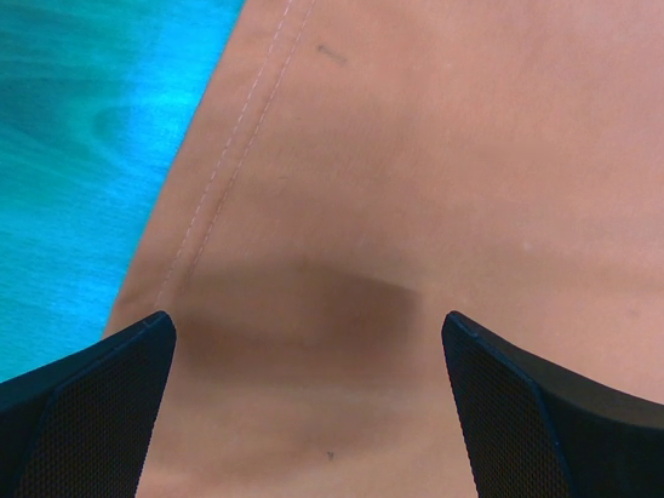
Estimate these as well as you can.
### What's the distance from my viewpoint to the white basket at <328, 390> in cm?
No white basket in view.

